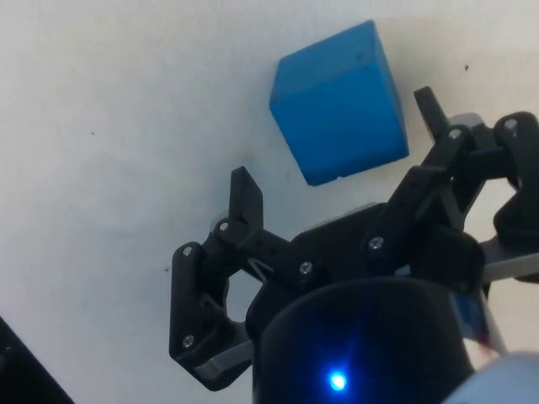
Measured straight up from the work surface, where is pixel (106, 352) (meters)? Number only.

0.000

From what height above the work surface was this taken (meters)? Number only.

0.254

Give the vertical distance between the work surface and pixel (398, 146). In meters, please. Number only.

0.053

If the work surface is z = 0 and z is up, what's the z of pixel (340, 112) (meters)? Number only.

0.052

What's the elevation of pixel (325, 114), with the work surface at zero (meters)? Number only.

0.052

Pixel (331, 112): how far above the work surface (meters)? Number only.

0.052

